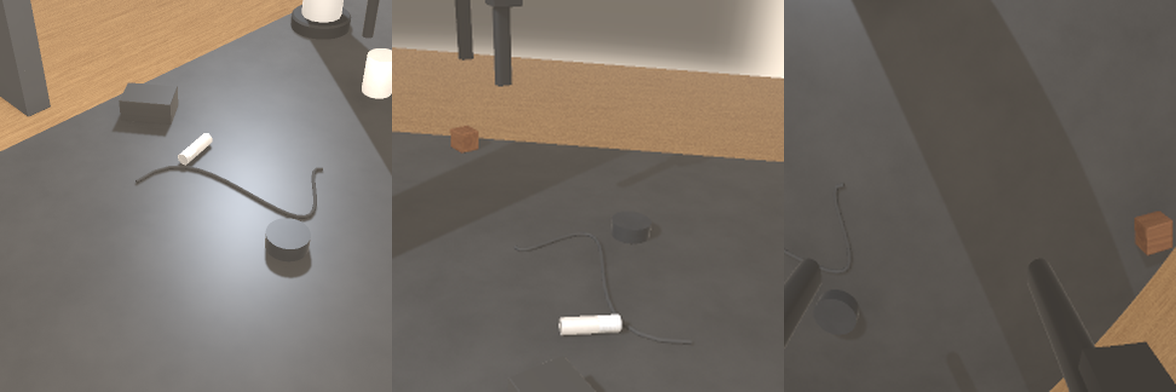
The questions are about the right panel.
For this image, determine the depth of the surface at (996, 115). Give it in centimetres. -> 31.5 cm
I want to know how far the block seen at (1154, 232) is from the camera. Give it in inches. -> 13.0 in
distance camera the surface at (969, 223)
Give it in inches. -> 13.5 in
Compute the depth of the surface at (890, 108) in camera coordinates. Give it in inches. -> 12.0 in
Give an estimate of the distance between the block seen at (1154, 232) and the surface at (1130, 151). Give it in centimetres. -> 7.7 cm
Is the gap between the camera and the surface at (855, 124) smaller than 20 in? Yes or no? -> Yes
